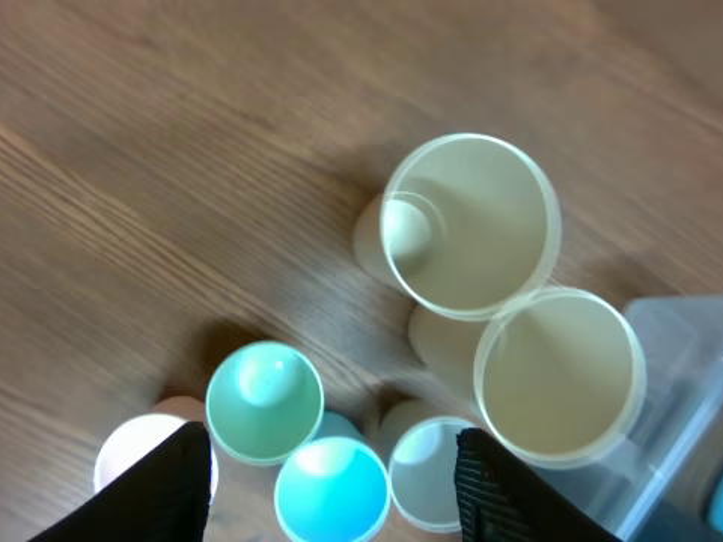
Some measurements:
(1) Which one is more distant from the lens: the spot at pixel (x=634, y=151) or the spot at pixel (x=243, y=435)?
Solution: the spot at pixel (x=634, y=151)
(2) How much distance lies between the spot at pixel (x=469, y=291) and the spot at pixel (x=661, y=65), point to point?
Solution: 32.5 cm
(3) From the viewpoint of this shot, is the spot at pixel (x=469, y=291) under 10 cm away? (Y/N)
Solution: N
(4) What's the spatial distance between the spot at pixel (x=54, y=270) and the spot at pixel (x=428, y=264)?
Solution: 29.5 cm
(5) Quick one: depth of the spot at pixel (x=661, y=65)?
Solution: 44.5 cm
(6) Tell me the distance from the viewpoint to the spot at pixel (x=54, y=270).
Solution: 36.5 cm
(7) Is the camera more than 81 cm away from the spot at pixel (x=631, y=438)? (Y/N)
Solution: N
